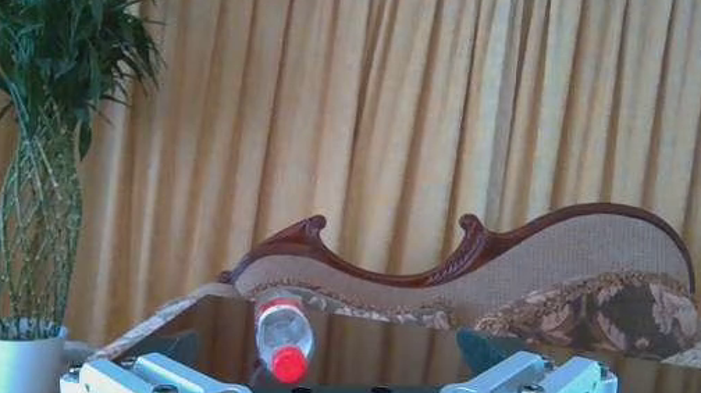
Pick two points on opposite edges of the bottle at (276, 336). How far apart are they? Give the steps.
Physical size ≈ 6.2 cm
Edges: (256, 338), (311, 335)
Size in the image = √((311 - 256)² + (338 - 335)²) = 55 px
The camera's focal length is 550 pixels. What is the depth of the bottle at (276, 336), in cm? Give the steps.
Depth = focal length · physical size / size in the image = 550 · 6.2 / 55 = 62.0 cm
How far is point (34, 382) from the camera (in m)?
1.965
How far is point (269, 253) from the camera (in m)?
2.032
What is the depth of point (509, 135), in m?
2.503
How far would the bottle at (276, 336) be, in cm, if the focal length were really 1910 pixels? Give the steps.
Depth = focal length · physical size / size in the image = 1910 · 6.2 / 55 = 215.3 cm
